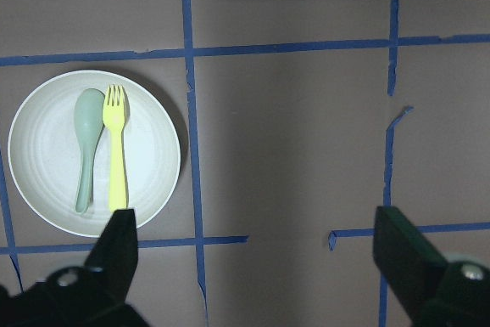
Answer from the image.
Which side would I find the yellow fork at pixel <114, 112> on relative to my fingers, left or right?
left
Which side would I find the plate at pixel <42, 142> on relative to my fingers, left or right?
left
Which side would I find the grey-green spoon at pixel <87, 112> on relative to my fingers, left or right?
left
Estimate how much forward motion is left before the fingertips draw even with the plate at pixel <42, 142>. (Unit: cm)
about 31.2 centimeters
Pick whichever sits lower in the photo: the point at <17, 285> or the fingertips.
the point at <17, 285>
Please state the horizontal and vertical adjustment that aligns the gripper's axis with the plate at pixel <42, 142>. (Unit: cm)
24.0 centimeters to the left / 5.2 centimeters down
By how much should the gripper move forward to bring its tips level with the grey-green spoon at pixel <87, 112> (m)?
about 0.305 meters
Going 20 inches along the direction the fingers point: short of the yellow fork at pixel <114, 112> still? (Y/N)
N
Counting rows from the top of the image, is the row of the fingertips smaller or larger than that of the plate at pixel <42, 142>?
larger
